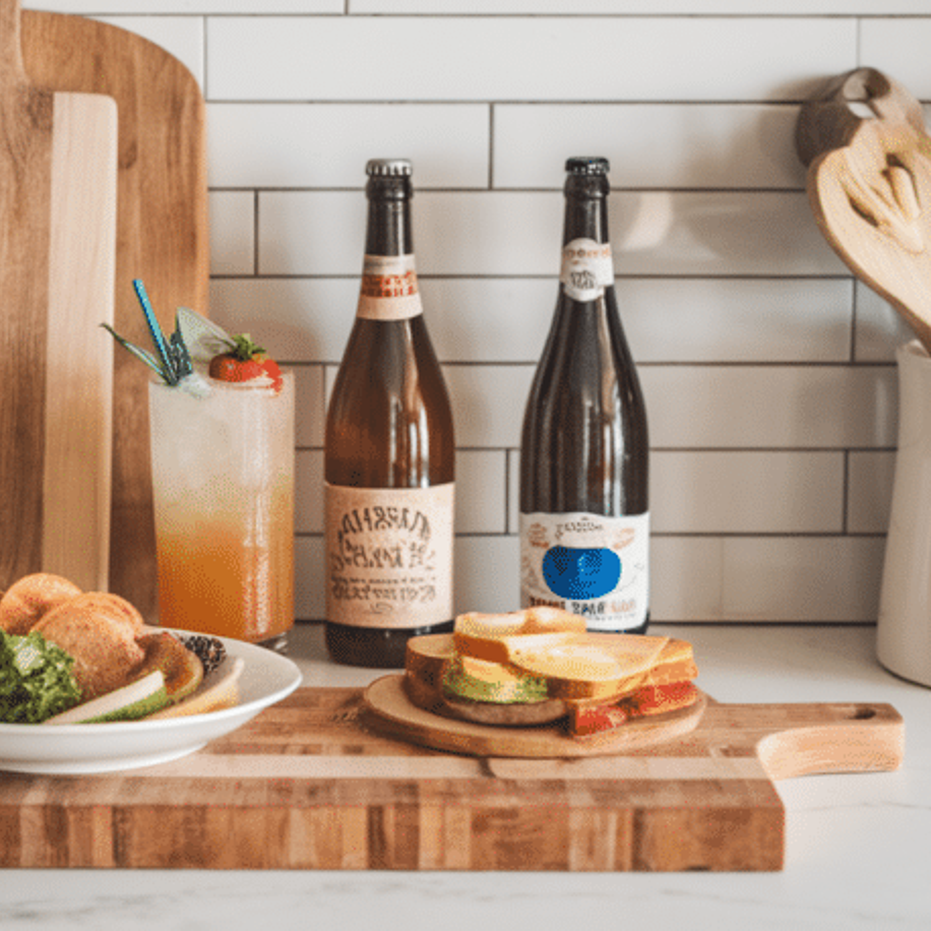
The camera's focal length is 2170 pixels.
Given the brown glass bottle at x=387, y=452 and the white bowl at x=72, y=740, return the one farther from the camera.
the brown glass bottle

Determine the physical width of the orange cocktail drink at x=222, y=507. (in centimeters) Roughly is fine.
7 centimeters

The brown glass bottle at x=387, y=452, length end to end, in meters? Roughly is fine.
0.26 meters

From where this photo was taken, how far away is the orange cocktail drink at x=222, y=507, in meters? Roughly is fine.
1.10 meters

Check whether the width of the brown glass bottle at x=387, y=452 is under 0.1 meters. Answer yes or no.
yes

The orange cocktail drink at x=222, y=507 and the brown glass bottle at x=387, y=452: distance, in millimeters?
91 millimeters

